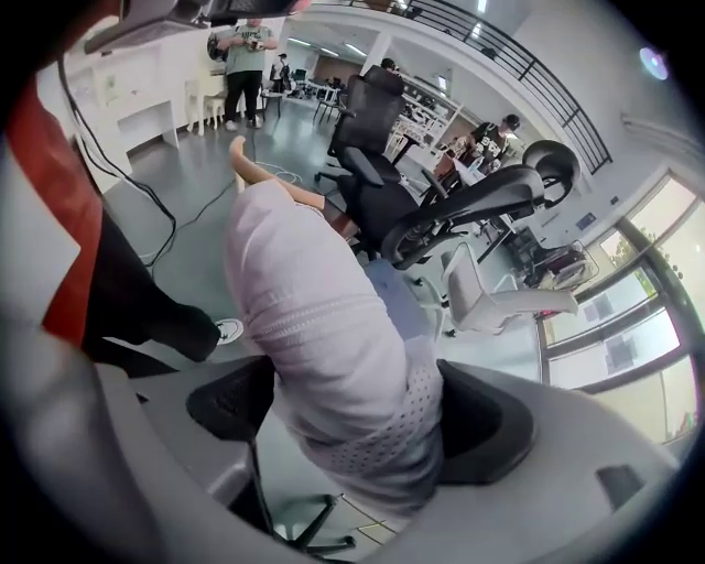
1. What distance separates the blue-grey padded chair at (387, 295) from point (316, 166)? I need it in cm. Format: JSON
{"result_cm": 180.4}
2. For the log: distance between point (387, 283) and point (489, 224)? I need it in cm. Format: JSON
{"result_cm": 373.9}
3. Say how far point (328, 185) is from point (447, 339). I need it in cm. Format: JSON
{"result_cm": 184.8}
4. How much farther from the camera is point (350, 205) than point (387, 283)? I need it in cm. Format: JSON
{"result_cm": 17.3}
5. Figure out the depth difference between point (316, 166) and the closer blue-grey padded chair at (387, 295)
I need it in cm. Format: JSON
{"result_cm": 106.4}
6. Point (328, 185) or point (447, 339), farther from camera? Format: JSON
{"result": "point (328, 185)"}
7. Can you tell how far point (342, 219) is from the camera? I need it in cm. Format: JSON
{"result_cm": 75.4}
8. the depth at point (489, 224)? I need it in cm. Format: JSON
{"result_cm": 284.1}
